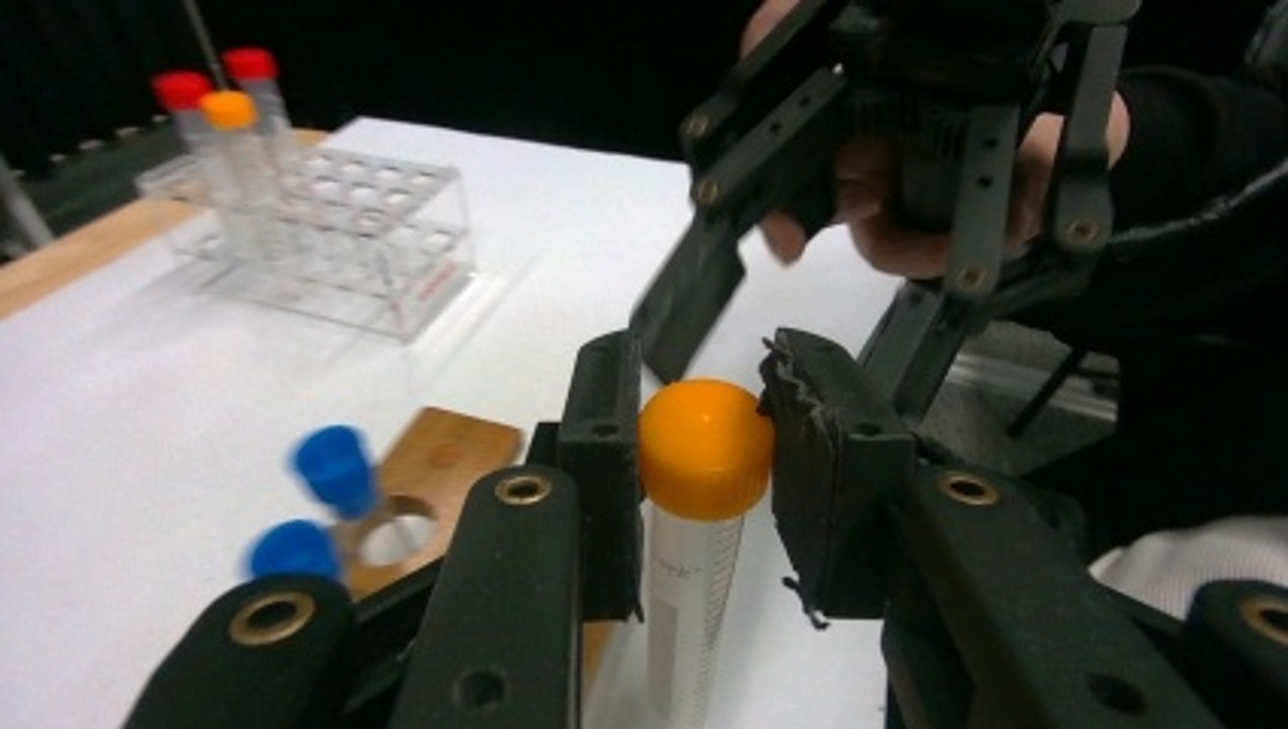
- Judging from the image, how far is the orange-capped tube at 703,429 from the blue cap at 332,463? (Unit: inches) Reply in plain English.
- distance from the orange-capped tube at 703,429 to the blue cap at 332,463 is roughly 3.9 inches
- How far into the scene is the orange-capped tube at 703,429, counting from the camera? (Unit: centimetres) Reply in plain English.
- The orange-capped tube at 703,429 has a depth from the camera of 9.0 centimetres.
